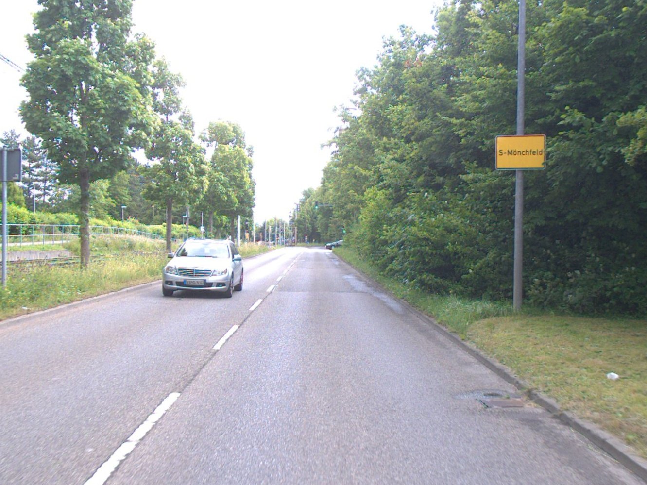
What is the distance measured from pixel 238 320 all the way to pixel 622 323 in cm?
680

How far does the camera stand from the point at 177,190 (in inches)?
1344

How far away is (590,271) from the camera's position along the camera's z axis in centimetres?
1483

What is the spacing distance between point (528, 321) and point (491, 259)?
297 centimetres

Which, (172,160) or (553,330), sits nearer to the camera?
(553,330)

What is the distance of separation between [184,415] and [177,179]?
28674 millimetres

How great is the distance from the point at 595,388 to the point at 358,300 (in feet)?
40.7

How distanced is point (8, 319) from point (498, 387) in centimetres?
848

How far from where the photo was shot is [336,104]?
187 ft

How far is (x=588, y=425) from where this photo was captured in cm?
633

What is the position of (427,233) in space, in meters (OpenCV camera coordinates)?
(2.17, -0.17, 16.41)

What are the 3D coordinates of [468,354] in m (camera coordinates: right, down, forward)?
(1.97, 1.46, 10.66)

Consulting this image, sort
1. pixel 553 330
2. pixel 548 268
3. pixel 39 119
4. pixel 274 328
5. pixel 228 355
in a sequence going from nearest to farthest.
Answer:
pixel 228 355 < pixel 553 330 < pixel 274 328 < pixel 548 268 < pixel 39 119

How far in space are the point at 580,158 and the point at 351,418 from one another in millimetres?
8291

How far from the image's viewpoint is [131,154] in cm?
2164

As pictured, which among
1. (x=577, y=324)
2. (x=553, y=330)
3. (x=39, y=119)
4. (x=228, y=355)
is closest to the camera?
(x=228, y=355)

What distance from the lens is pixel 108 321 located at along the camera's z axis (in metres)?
14.1

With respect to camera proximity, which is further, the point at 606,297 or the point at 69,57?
the point at 69,57

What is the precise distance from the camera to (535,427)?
6.48 m

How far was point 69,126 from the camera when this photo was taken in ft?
68.5

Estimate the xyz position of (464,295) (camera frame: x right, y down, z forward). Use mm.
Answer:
(2965, 1057, 16415)

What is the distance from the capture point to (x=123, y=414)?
6.88 meters

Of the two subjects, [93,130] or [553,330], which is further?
[93,130]
